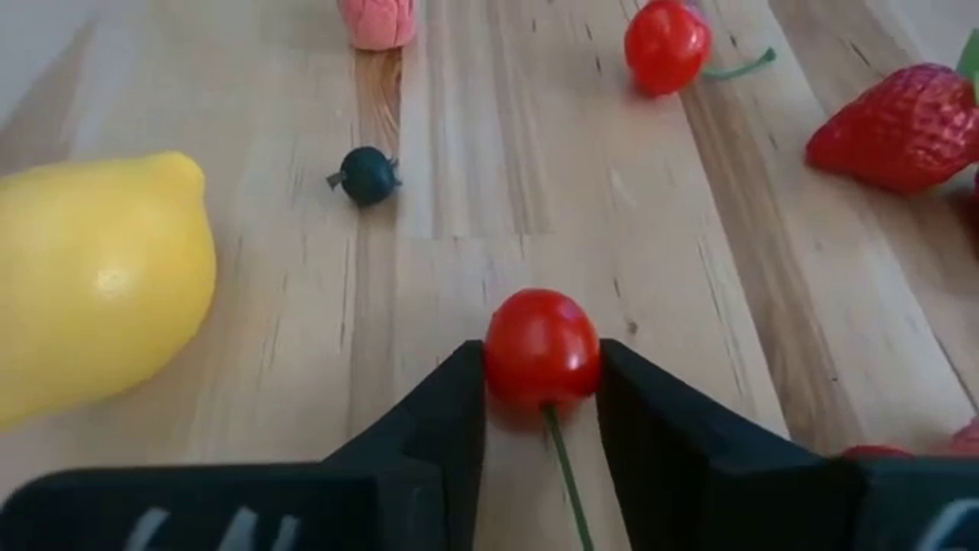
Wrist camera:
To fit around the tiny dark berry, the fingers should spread 15 millimeters.
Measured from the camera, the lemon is 87 millimeters away.
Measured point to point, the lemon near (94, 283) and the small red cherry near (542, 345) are 82 millimeters apart.
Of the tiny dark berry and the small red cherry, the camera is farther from the tiny dark berry.
